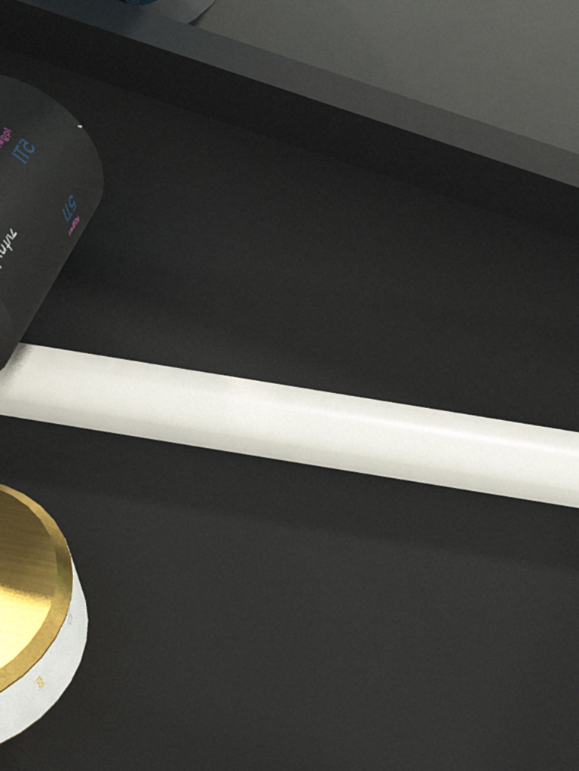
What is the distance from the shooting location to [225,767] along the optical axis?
0.65 m

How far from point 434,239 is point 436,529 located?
0.10 m

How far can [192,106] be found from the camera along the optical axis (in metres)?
0.67

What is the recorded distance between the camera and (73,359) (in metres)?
0.64

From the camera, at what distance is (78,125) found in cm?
59.9

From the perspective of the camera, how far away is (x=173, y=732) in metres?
0.65

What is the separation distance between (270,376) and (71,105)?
0.12m

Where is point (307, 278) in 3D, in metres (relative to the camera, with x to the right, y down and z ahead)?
(0.006, -0.037, 0.668)

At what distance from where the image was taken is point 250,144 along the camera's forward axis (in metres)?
0.67

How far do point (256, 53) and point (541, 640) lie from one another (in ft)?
0.72

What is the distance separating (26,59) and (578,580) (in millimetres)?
263

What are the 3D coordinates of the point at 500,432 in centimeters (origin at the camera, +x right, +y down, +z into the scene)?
(7.0, 1.6, 63.9)

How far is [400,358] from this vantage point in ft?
2.18

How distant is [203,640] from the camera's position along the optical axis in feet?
2.15

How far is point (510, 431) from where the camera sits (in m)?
0.64

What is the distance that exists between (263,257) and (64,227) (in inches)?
3.91

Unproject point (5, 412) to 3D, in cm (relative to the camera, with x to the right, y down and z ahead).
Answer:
(-9.5, 0.9, 64.6)

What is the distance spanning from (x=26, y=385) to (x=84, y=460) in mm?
38
